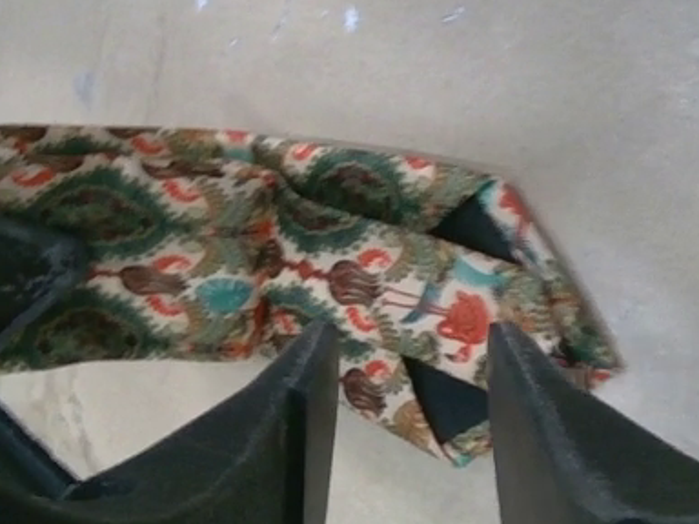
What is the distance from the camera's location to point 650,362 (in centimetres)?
17.8

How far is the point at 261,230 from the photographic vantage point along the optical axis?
236 mm

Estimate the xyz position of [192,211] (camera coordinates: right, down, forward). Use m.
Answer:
(-0.045, -0.014, 0.231)

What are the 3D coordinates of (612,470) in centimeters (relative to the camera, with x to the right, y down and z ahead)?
(2.6, 2.1, 7.6)

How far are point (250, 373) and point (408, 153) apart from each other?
4.16 inches

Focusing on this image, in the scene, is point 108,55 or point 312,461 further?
point 108,55

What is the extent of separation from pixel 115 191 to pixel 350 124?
6.8 cm

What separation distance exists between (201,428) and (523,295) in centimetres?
11.4

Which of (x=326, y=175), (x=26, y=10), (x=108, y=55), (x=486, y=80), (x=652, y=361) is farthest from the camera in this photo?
(x=26, y=10)

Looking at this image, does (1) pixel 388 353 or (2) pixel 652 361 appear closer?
(2) pixel 652 361

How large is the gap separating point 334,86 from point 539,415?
161 millimetres

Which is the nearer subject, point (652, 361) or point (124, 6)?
point (652, 361)

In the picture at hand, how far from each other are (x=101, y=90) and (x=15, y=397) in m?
0.178

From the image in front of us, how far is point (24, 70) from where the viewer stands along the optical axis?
36.8 cm

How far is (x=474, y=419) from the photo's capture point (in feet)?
0.689

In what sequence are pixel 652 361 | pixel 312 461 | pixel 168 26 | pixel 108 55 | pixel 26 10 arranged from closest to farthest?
pixel 312 461, pixel 652 361, pixel 168 26, pixel 108 55, pixel 26 10

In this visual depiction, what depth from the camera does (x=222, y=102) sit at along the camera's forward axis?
0.896 feet

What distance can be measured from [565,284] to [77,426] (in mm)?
265

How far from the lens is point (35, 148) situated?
212 mm

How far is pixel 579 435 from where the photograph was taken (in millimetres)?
88

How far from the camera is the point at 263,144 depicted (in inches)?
9.46

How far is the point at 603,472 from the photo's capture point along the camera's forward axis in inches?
3.01

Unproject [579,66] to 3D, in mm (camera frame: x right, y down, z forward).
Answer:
(54, -46, 182)
